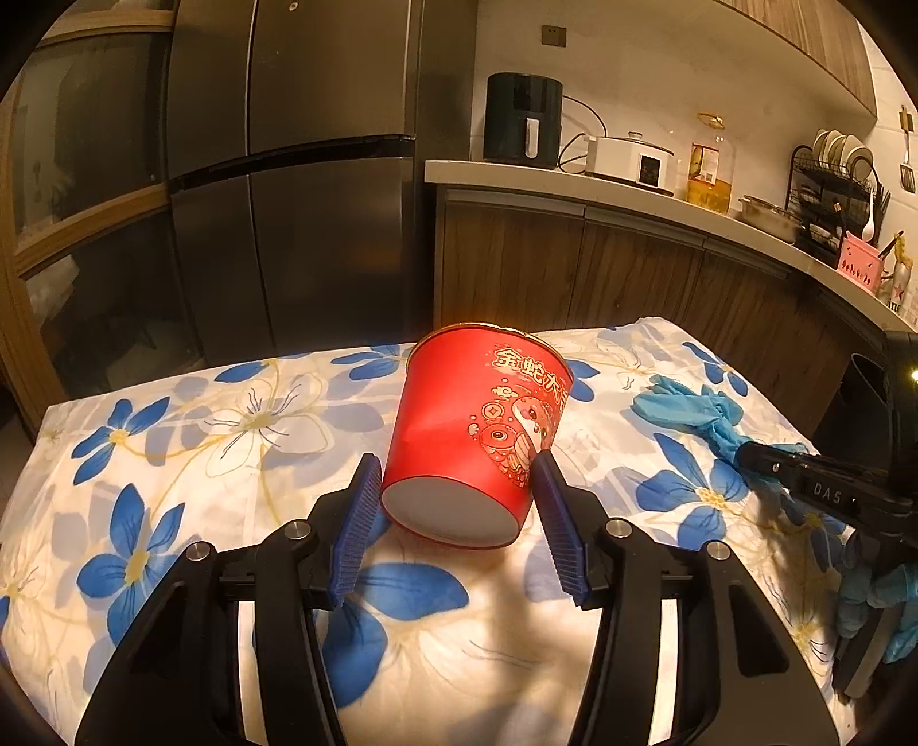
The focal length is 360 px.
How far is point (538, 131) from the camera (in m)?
0.769
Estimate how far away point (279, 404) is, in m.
0.223
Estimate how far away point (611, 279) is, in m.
0.702
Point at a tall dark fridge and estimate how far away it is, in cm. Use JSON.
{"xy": [307, 115], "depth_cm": 48.9}
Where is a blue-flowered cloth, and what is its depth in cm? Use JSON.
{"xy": [447, 646], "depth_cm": 10.8}
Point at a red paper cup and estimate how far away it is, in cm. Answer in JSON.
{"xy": [486, 392], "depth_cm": 11.9}
